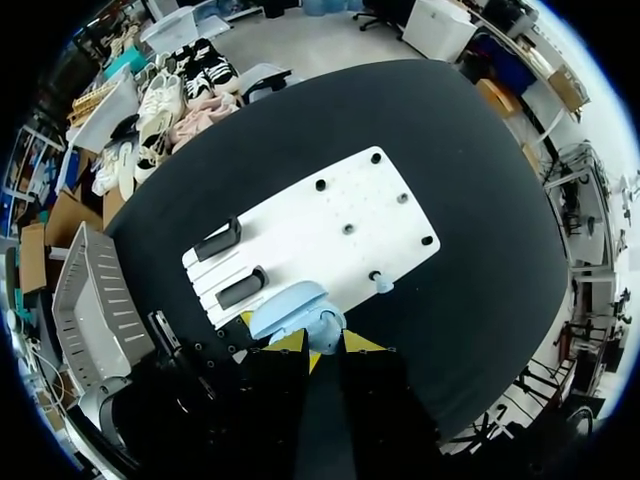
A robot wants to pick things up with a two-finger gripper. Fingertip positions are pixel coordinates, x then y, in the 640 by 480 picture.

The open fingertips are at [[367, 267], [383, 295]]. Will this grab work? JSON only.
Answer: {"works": true}

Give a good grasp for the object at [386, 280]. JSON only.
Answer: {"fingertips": [[361, 288], [391, 272]]}

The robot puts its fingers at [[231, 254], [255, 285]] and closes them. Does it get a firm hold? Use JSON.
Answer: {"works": false, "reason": "finger_hits_object"}

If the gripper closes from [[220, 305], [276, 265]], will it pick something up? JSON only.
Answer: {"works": false, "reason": "blocked"}

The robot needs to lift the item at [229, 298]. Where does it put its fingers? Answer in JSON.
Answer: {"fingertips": [[230, 267], [258, 312]]}

